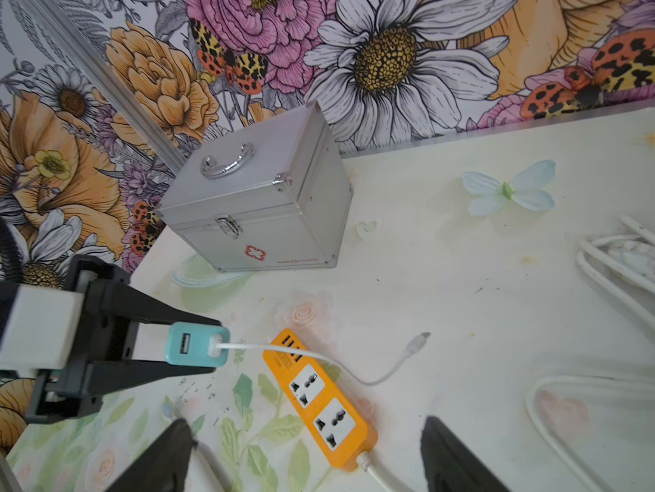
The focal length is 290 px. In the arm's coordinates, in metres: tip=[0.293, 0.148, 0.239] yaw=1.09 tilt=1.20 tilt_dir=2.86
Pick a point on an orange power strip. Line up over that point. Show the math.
Orange power strip: at (342, 431)
Spot straight below the gripper: (425, 486)
Offset right in the picture ≈ -0.063 m
Offset up in the picture ≈ 0.041 m
Picture right, in the arm's axes = (cos(yaw), sin(yaw)) = (cos(1.09), sin(1.09)) = (0.462, 0.887)
Picture up, in the arm's axes = (-sin(yaw), cos(yaw)) = (-0.887, 0.462)
Move = offset right × picture right + offset up × picture up = -0.063 × (0.462, 0.887) + 0.041 × (-0.887, 0.462) = (-0.065, -0.037) m
New position = tip + move = (0.293, 0.148) + (-0.065, -0.037) = (0.228, 0.111) m
Distance to move = √((-0.065)² + (-0.037)²) = 0.075 m
Lined up before the move (within 0.02 m)? 0.075 ≥ 0.02, so no
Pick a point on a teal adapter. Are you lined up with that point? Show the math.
Teal adapter: at (193, 339)
Spot straight below the gripper: (425, 486)
Offset right in the picture ≈ -0.111 m
Offset up in the picture ≈ 0.070 m
Picture right, in the arm's axes = (cos(yaw), sin(yaw)) = (cos(1.09), sin(1.09)) = (0.462, 0.887)
Picture up, in the arm's axes = (-sin(yaw), cos(yaw)) = (-0.887, 0.462)
Move = offset right × picture right + offset up × picture up = -0.111 × (0.462, 0.887) + 0.070 × (-0.887, 0.462) = (-0.113, -0.066) m
New position = tip + move = (0.293, 0.148) + (-0.113, -0.066) = (0.180, 0.082) m
Distance to move = √((-0.113)² + (-0.066)²) = 0.131 m
Lined up (within 0.02 m)? 0.131 ≥ 0.02, so no
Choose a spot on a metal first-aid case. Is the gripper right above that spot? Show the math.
Metal first-aid case: at (256, 199)
Spot straight below the gripper: (425, 486)
Offset right in the picture ≈ -0.122 m
Offset up in the picture ≈ 0.277 m
Picture right, in the arm's axes = (cos(yaw), sin(yaw)) = (cos(1.09), sin(1.09)) = (0.462, 0.887)
Picture up, in the arm's axes = (-sin(yaw), cos(yaw)) = (-0.887, 0.462)
Move = offset right × picture right + offset up × picture up = -0.122 × (0.462, 0.887) + 0.277 × (-0.887, 0.462) = (-0.302, 0.020) m
New position = tip + move = (0.293, 0.148) + (-0.302, 0.020) = (-0.009, 0.168) m
Distance to move = √((-0.302)² + 0.020²) = 0.303 m
Lined up (within 0.02 m)? 0.303 ≥ 0.02, so no
